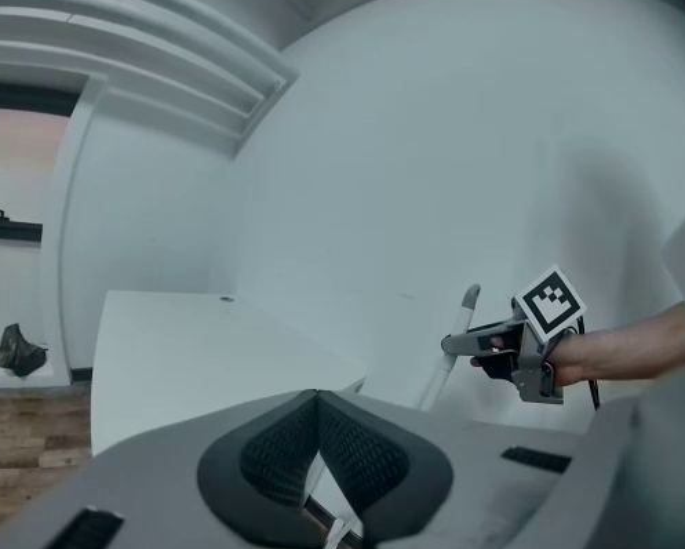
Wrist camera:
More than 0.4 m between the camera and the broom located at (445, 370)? No.
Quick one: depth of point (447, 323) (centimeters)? Approximately 47 cm.
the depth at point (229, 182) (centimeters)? Approximately 124 cm.
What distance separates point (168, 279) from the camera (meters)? Approximately 1.07 m.
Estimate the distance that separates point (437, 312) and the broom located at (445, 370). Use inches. Approximately 9 in.
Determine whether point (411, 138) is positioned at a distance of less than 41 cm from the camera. No.
